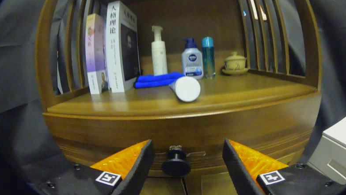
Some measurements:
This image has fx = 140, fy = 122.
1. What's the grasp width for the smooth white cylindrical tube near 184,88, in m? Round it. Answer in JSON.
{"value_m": 0.04}
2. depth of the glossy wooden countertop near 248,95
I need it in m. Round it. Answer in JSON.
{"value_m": 0.22}
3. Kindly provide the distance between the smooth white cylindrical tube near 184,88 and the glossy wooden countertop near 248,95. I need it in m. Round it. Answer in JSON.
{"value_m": 0.11}
